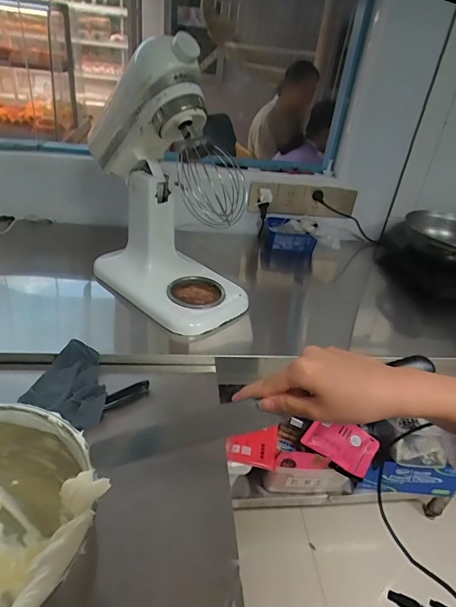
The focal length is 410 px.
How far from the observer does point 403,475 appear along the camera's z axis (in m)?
1.23

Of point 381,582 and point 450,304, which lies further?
point 381,582

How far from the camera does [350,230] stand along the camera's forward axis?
1331 millimetres

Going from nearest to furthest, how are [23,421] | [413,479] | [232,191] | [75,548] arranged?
[75,548] → [23,421] → [232,191] → [413,479]

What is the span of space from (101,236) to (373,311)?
93.4 centimetres

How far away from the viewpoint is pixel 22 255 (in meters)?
1.28

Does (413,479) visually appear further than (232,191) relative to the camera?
Yes

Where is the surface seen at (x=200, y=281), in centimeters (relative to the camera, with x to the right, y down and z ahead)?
(-6.6, -5.4, 98.9)

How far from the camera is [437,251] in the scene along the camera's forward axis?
42.77 inches

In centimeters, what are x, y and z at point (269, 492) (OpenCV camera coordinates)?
(12.7, 58.5, 126.0)

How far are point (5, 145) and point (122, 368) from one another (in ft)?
2.57

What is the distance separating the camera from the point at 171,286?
933 millimetres

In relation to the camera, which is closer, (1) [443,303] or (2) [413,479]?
(1) [443,303]

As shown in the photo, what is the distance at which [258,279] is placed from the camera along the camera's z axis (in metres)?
1.36

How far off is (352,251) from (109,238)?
2.669 feet

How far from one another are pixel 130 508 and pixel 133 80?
0.74 metres

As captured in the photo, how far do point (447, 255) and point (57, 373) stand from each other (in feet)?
3.22

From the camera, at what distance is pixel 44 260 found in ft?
4.34

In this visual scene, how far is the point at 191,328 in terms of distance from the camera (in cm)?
86.7

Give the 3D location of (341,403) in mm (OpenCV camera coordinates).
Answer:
(91, 81, 330)

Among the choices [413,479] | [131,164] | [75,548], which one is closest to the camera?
[75,548]

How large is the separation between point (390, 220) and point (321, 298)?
13.28 inches

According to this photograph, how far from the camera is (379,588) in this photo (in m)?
1.29
